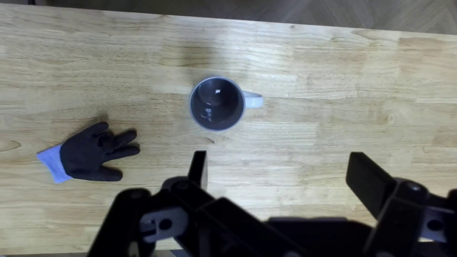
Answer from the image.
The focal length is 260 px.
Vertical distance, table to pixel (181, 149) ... 0.00 m.
